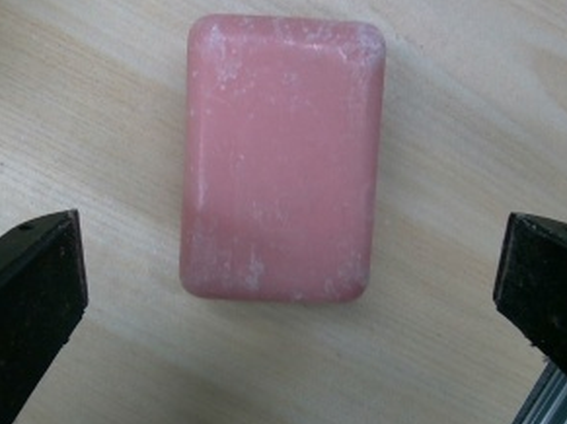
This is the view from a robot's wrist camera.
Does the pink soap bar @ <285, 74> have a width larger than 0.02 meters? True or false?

true

